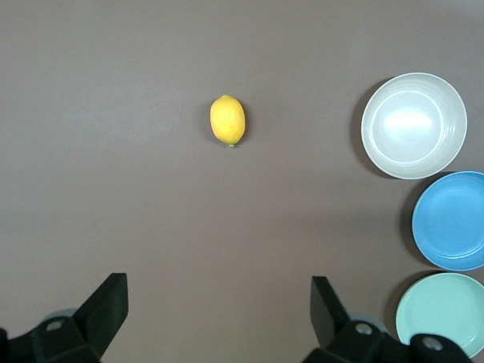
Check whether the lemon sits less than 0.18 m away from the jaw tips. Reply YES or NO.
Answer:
NO.
